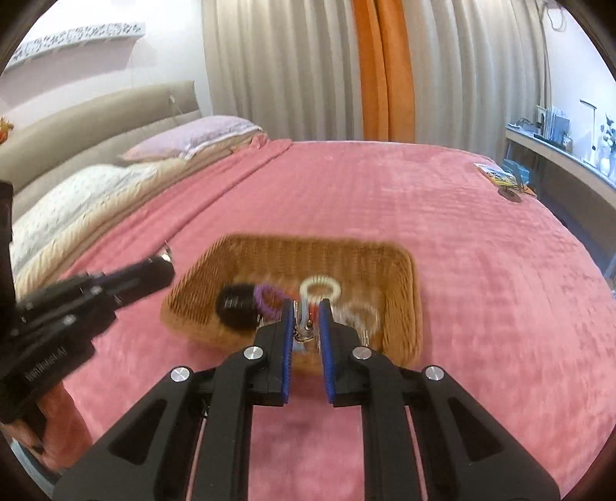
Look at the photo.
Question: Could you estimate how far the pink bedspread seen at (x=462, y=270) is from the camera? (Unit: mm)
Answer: 326 millimetres.

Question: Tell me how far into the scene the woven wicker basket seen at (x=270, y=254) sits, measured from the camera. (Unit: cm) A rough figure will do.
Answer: 36 centimetres.

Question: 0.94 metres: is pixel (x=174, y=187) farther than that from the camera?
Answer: No.

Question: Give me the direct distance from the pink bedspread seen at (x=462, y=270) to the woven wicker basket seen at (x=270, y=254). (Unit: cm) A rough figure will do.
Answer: 31 centimetres.

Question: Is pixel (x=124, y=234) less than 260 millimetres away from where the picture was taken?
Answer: No.

